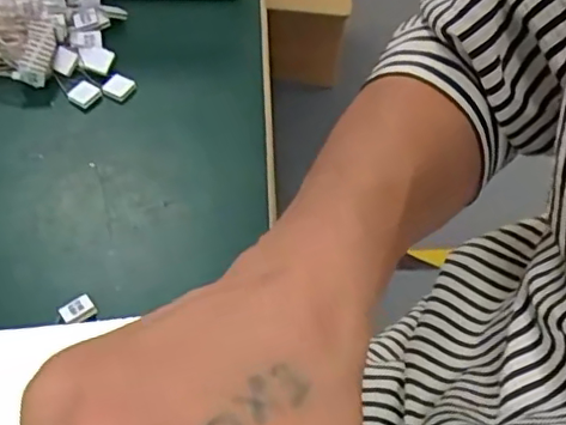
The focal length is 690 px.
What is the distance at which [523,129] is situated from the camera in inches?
13.48

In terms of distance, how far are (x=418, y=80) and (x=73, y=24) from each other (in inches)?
9.26

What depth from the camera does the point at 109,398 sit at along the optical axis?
163mm

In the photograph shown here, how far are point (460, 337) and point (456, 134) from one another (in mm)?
163

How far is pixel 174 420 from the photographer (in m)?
0.160

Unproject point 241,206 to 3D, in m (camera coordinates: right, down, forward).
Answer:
(-0.024, -0.004, 0.403)

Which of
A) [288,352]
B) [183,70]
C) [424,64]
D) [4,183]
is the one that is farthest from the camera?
[183,70]

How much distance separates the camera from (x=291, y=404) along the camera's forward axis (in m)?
0.173

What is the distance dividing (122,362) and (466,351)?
29.7cm

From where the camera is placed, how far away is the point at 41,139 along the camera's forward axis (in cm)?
39.7

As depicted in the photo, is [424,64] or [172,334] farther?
[424,64]

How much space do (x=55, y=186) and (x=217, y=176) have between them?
92 mm

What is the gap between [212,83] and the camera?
1.461 ft

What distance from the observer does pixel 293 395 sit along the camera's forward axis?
0.572ft

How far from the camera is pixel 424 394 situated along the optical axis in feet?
1.345

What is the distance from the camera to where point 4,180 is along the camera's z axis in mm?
382

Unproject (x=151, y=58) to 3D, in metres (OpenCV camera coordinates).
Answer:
(-0.086, -0.101, 0.447)

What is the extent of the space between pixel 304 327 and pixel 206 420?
4.2 centimetres

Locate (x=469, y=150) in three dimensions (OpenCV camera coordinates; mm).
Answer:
(88, -30, 332)

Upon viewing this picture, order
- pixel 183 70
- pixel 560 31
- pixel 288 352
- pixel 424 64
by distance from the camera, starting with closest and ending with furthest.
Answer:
pixel 288 352 → pixel 560 31 → pixel 424 64 → pixel 183 70

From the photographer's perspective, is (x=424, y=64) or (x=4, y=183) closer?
(x=424, y=64)

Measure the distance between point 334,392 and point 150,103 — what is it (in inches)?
11.14

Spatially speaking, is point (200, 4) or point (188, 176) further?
point (200, 4)
